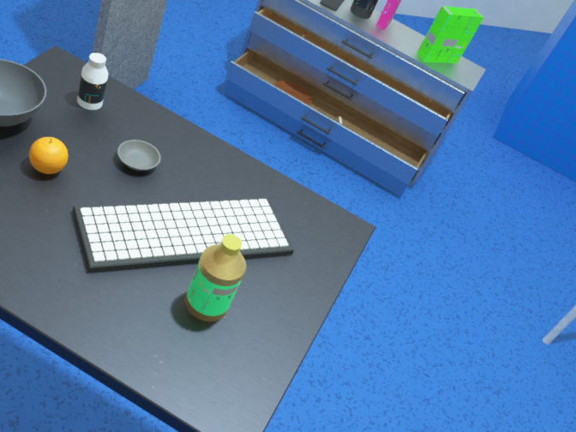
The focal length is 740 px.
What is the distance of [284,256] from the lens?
1.28 meters

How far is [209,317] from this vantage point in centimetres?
112.6

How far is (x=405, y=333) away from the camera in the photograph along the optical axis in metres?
2.54

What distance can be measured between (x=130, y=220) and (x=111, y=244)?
65 millimetres

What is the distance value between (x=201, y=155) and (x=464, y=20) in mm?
1678

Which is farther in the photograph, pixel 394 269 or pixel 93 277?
pixel 394 269

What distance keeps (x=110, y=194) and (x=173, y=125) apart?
0.24 meters

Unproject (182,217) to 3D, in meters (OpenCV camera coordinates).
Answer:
(-0.179, 0.002, 1.245)

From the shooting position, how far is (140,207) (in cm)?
122.9

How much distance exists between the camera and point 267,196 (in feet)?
4.53

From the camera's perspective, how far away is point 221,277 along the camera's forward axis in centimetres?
106.3

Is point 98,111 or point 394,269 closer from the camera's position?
point 98,111

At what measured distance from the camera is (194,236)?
1.23 m

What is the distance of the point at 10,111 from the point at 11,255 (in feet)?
1.10

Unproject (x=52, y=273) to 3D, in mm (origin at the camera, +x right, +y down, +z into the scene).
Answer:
(-354, 87, 1097)

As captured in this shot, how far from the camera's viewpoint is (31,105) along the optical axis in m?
1.31

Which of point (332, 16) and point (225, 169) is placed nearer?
point (225, 169)
